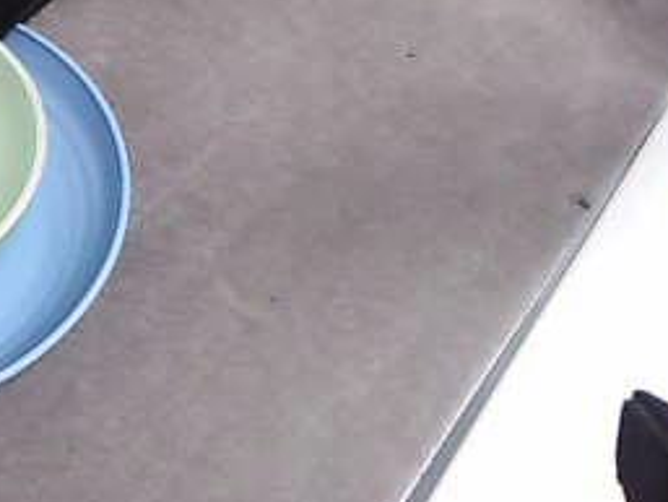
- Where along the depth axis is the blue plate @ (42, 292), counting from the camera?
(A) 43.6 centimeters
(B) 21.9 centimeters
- A
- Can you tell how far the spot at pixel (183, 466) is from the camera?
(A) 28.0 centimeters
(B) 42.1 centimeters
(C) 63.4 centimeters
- B
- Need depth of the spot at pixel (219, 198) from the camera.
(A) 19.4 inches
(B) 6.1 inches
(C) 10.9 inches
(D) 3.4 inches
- A
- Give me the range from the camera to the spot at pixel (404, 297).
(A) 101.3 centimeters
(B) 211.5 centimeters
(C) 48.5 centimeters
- C
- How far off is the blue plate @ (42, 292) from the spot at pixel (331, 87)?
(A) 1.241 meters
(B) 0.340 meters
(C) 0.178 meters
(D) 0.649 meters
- C
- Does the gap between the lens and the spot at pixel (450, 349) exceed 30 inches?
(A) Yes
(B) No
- B
